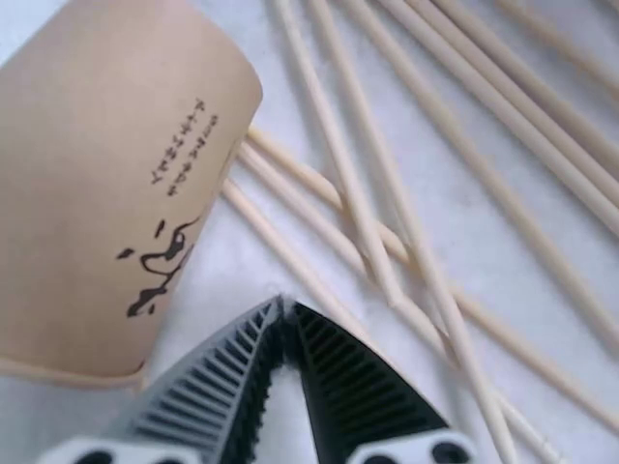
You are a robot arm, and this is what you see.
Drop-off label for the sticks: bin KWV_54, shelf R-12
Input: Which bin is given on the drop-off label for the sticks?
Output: KWV_54
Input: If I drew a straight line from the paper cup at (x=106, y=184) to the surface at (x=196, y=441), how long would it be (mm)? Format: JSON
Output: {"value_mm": 59}
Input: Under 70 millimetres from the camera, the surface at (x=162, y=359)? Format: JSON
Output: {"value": false}
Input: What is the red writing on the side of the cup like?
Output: The writing is black, not red.
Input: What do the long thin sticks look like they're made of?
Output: Wood, possibly bamboo.
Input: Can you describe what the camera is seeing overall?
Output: A brown cup with black markings lies on its side on a pale surface, with many thin, light wooden sticks scattered beside it. Some of the sticks cross each other, and a few reach the cup's edge. Two dark, ribbed gripper fingers come in from the bottom of the view.
